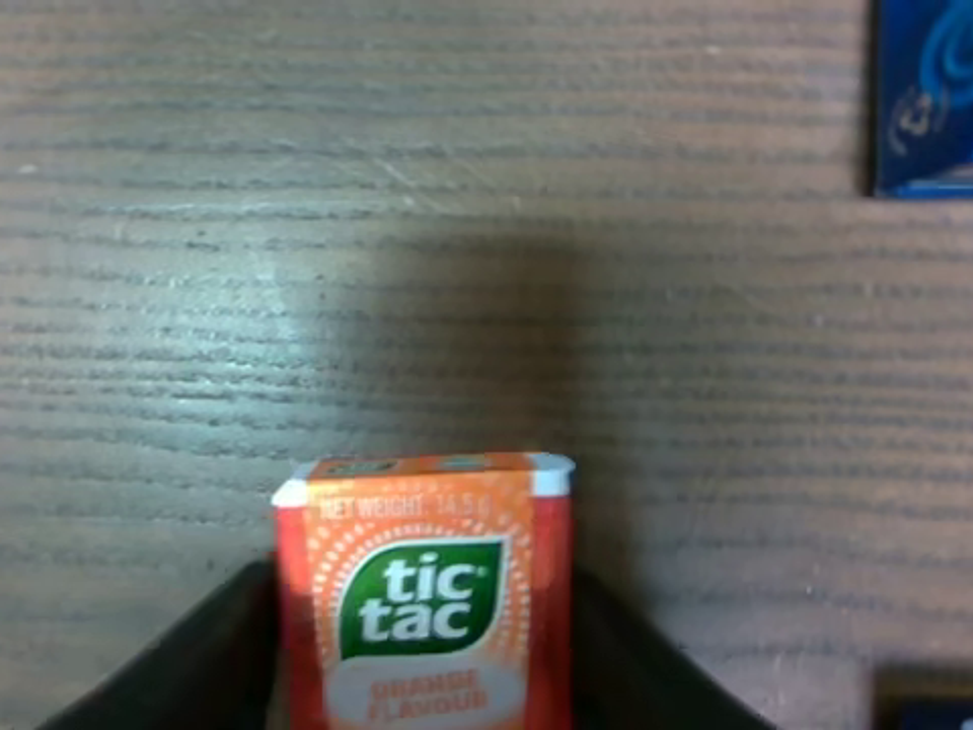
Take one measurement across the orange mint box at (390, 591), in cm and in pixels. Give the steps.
True size ≈ 3.4 cm
Endpoints: (280, 591), (568, 591)
Apparent size = 568 - 280 = 288 px
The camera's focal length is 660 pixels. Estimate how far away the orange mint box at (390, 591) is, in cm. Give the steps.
Depth = focal length * true size / apparent size = 660 * 3.4 / 288 = 7.8 cm
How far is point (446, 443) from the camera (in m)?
0.100
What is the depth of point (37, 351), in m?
0.099
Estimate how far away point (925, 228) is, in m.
0.099
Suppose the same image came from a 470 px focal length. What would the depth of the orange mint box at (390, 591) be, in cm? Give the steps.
Depth = focal length * true size / apparent size = 470 * 3.4 / 288 = 5.5 cm
